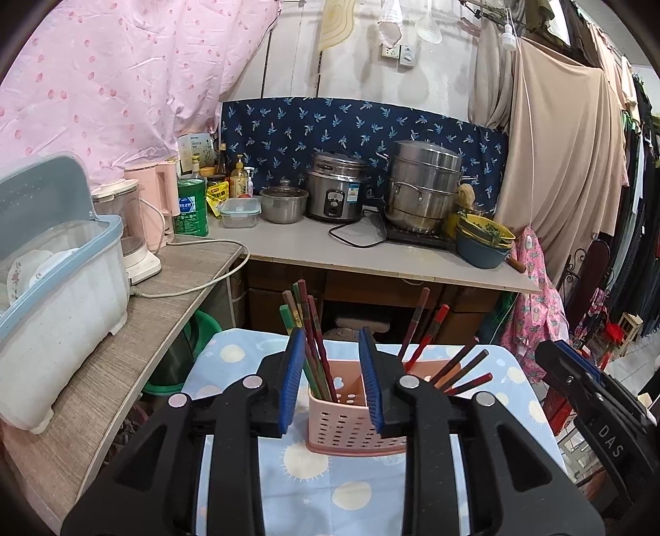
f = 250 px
**Question:** Any idea how wide the rice cooker at (335,177) is? Round it.
**Answer:** I'd put it at 23 centimetres.

**Question:** Tell me: the rice cooker at (335,177) or the pink perforated utensil basket at (340,429), which is nearer the camera?
**Answer:** The pink perforated utensil basket is closer to the camera.

